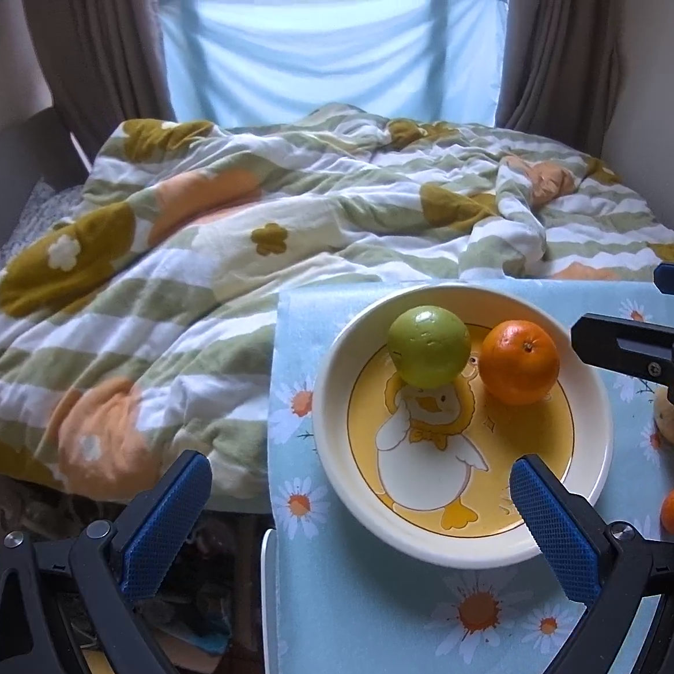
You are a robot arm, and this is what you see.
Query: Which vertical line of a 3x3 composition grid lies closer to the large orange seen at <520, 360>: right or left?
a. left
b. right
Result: b.
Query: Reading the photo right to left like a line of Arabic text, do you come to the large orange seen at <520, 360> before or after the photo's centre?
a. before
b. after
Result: a.
